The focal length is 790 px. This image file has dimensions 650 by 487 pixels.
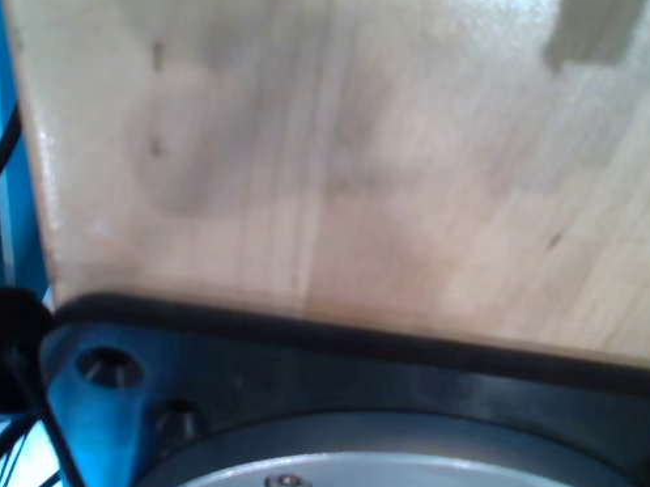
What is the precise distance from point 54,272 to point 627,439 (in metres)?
0.101

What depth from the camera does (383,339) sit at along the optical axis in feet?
0.434

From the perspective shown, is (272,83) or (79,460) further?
(79,460)

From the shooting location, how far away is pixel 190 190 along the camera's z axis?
0.116m

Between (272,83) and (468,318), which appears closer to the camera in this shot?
(272,83)

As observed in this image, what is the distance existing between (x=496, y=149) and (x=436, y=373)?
0.134 feet

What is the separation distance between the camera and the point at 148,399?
0.139m

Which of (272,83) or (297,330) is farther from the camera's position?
(297,330)

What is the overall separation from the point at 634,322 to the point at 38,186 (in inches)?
3.73

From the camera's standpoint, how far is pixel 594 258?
0.121m

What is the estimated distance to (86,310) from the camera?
0.128 m

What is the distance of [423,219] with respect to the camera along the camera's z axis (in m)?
0.117

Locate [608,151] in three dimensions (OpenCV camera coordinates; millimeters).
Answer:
(37, -12, 108)

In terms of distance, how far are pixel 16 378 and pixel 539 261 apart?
92mm

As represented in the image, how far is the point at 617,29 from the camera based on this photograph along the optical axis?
0.097 meters

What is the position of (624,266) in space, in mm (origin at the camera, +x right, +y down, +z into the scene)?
(45, 3, 122)

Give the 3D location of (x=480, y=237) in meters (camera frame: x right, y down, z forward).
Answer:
(0.023, -0.001, 0.119)

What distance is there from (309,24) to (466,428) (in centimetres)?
7.3

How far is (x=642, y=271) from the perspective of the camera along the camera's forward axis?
0.122 m

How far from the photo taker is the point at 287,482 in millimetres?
142

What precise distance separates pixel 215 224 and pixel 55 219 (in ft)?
0.080
